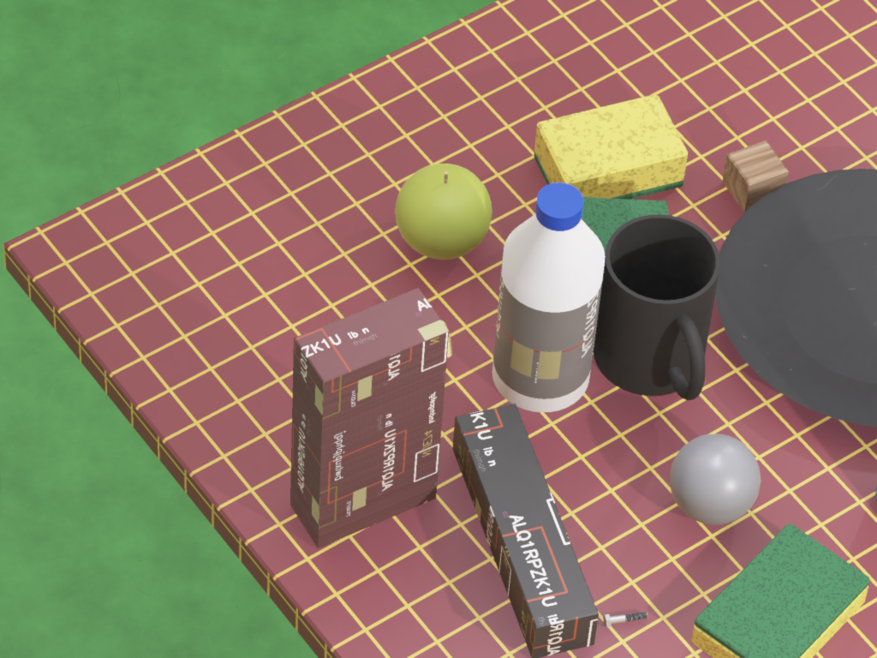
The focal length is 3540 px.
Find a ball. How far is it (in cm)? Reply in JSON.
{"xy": [714, 479], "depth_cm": 229.8}
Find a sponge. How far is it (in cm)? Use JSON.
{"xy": [613, 150], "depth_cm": 249.2}
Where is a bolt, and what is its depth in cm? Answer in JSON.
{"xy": [623, 618], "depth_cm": 228.6}
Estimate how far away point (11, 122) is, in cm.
341.7
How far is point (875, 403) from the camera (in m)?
2.40
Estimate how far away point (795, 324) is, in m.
2.44
